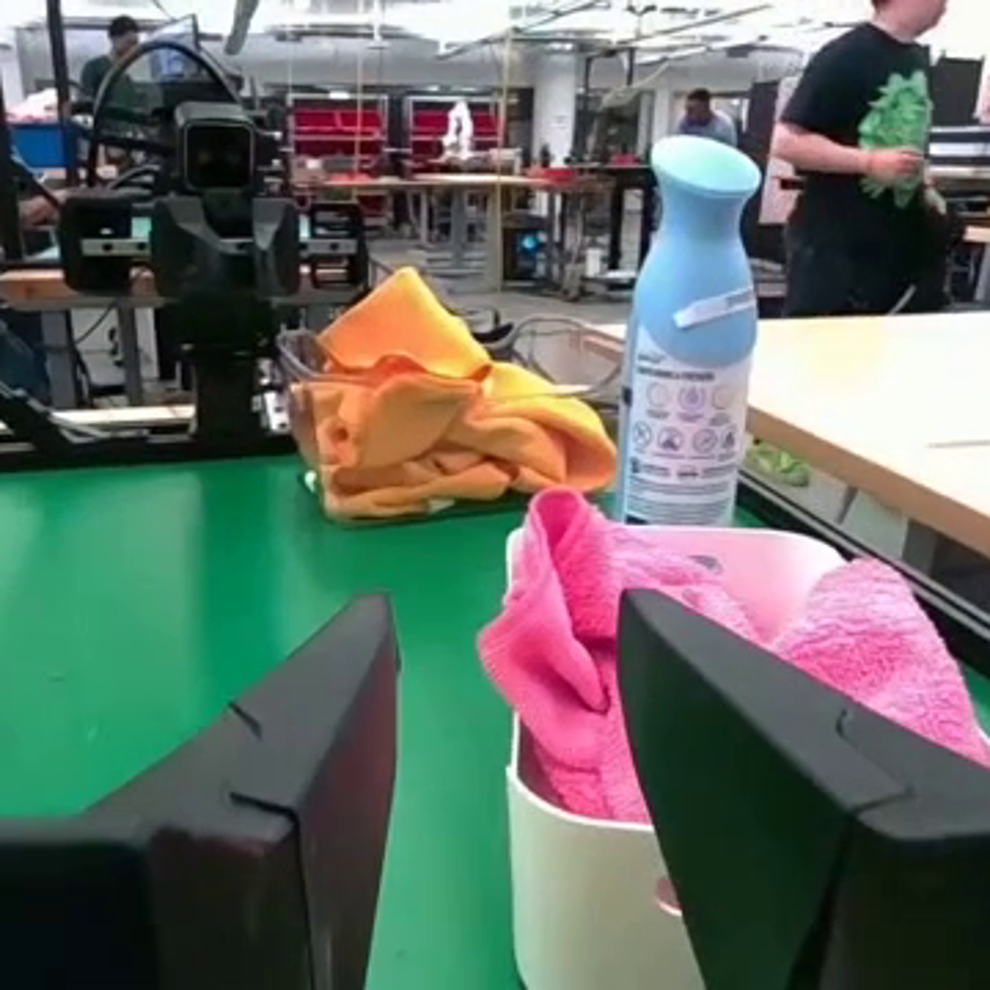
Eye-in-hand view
Does the TCP fall short of the towel at (862, 642) after 100 mm along its heading? Answer yes or no. -> yes
How far to the left or right of where the gripper is pointing is the towel at (862, 642)? Report lengths in mm. Roughly is fine. -> 122 mm right
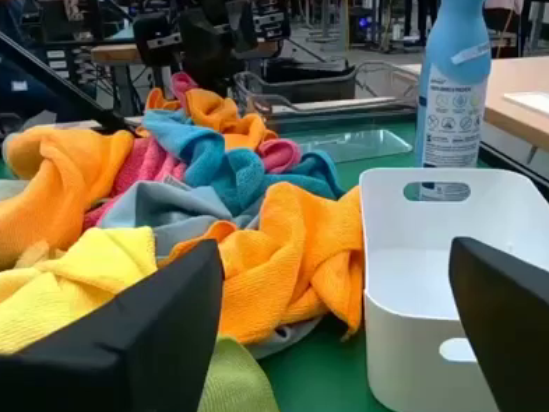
Does the TCP fall short of the orange towel at (294, 260) after 300 mm along its heading? Answer yes or no. -> no
How far to the left or right of where the gripper is pointing is the pink towel at (150, 164)? Report lengths in mm. Roughly is fine. -> 165 mm left
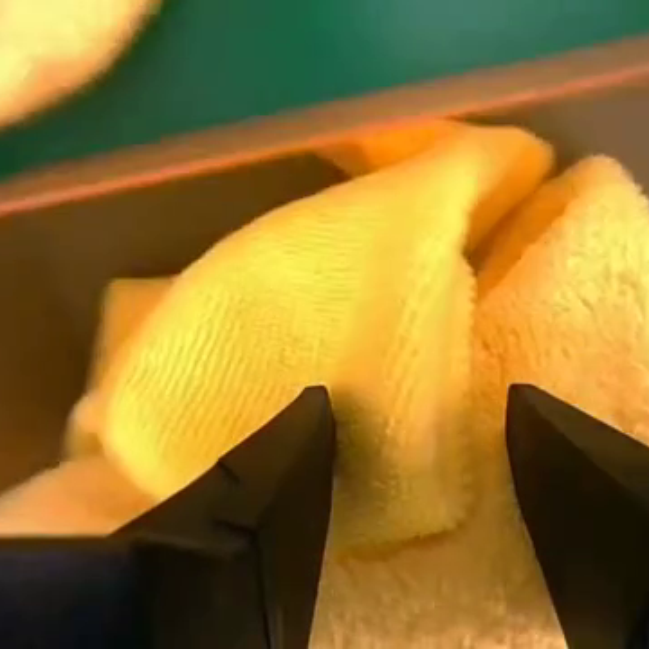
How far to the left or right of where the gripper is pointing is the towel at (339, 298)? Report lengths in mm. Roughly is fine. -> 14 mm left
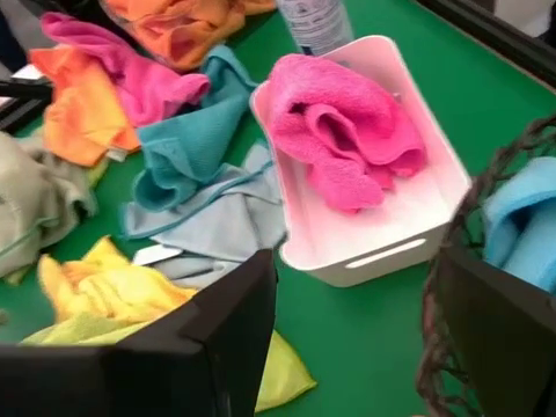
How far to the left or right of where the gripper is pointing is the white label at (315, 17)? Report lengths in mm. Roughly is fine. -> 14 mm left
